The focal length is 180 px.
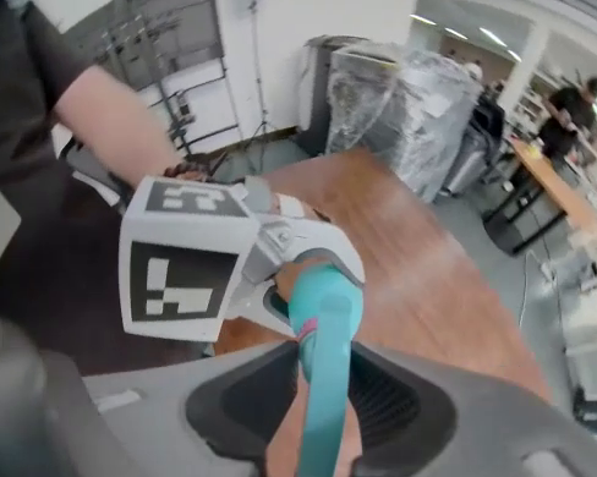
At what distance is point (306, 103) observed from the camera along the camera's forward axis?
1.36m

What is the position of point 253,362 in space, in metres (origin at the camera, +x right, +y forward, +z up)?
(-0.022, 0.076, -0.057)

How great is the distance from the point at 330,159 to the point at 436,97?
1.541 feet

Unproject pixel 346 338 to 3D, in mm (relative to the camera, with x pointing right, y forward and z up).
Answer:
(23, 82, -49)

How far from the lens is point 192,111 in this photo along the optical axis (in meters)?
1.26

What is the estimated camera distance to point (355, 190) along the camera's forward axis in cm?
45.9

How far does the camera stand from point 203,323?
0.344 feet

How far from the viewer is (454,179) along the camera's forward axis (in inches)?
42.07

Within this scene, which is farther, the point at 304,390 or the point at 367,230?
the point at 367,230

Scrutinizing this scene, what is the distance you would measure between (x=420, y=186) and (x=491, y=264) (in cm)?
92.4

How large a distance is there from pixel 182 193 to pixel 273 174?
1.497 ft

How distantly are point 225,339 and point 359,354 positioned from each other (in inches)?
12.08

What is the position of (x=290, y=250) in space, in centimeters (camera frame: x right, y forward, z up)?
(-0.6, 14.2, -0.9)

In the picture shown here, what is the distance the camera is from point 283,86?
4.513 ft

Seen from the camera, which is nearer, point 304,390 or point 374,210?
point 304,390

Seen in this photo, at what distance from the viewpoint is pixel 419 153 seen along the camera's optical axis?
0.67 metres

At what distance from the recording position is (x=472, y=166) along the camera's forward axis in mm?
964

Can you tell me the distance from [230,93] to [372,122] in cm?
130.2

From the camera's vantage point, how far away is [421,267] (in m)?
0.33

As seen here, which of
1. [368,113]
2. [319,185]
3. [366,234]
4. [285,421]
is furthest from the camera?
[368,113]

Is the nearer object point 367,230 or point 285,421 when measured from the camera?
point 285,421

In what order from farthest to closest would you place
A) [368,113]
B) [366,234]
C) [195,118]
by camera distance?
[195,118], [368,113], [366,234]

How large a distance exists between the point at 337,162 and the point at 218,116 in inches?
55.51
